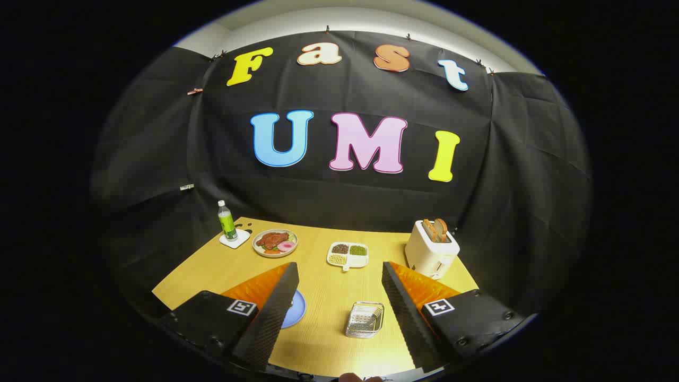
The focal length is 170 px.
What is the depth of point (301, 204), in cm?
87.8
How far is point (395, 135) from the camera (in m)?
0.743
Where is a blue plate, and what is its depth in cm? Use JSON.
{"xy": [295, 312], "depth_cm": 36.4}
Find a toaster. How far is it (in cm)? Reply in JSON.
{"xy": [430, 256], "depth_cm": 45.0}
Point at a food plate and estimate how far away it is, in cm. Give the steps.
Position in the image: (354, 260)
Edge pixels: (326, 256), (368, 256)
Size in the image = 368 − 326 = 42 px
Actual size ≈ 16.2 cm
Depth = focal length × actual size / size in the image = 170 × 16.2 / 42 = 65.6 cm
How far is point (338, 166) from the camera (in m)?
0.803
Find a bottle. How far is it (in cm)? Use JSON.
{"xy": [225, 214], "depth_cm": 62.8}
